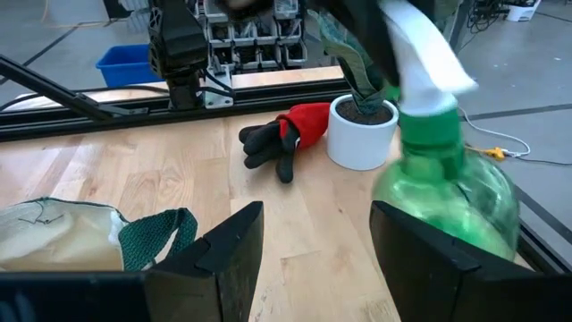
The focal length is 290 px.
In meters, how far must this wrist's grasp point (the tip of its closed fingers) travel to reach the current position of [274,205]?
0.26

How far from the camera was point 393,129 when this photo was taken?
1.292ft

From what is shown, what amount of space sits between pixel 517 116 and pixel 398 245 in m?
2.67

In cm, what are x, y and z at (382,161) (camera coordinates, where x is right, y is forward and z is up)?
(13.7, 42.2, 0.2)

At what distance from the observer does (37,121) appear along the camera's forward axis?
50.1cm

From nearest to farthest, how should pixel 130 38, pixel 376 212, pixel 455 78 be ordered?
pixel 376 212
pixel 455 78
pixel 130 38

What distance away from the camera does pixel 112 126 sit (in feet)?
1.64

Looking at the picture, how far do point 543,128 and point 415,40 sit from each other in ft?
8.38

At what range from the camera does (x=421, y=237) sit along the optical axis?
0.243 feet

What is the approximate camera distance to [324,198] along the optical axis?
0.38m

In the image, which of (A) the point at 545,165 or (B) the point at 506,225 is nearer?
(B) the point at 506,225

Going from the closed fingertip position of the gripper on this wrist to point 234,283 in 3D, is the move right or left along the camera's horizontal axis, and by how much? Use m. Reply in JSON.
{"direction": "left", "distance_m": 0.024}

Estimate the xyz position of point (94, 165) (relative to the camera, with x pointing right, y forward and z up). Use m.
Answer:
(-0.291, 0.431, -0.004)

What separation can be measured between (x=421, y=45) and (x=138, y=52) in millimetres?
2508

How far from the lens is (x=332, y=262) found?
304 mm

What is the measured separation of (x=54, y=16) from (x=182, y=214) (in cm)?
504.5

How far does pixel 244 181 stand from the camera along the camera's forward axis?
40.2 cm

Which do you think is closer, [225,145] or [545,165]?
[225,145]

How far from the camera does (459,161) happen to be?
16.3 cm

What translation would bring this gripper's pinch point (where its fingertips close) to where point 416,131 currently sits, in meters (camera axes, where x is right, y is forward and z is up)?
(0.058, 0.046, 0.035)

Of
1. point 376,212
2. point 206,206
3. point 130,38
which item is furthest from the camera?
point 130,38

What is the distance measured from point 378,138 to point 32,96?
665mm

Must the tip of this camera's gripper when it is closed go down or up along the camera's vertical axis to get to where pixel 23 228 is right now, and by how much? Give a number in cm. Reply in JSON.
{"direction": "down", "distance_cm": 2.2}

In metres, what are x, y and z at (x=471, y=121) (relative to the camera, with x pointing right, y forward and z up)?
(1.331, 2.086, 0.304)

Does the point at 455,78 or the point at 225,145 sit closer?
the point at 455,78

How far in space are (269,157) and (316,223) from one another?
4.59 inches

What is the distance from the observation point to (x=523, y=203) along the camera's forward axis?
1466 millimetres
